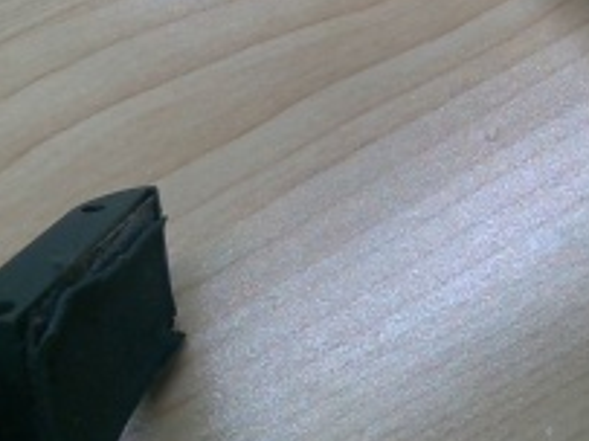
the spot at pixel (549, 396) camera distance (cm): 9.4
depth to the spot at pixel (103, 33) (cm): 13.5
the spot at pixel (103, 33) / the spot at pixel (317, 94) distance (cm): 4.7
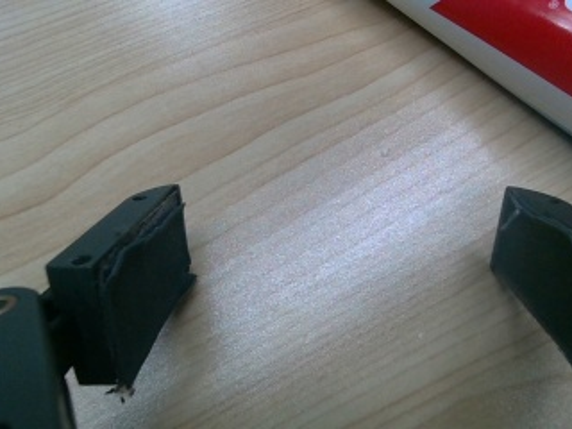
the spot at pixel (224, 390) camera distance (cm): 9.3
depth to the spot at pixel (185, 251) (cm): 9.5
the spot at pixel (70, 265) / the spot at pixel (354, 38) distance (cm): 11.8
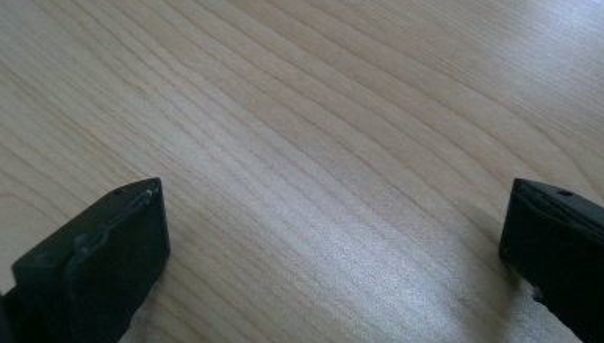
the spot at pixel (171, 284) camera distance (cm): 9.4
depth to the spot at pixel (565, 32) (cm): 13.5
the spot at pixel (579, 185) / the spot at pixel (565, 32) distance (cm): 6.9
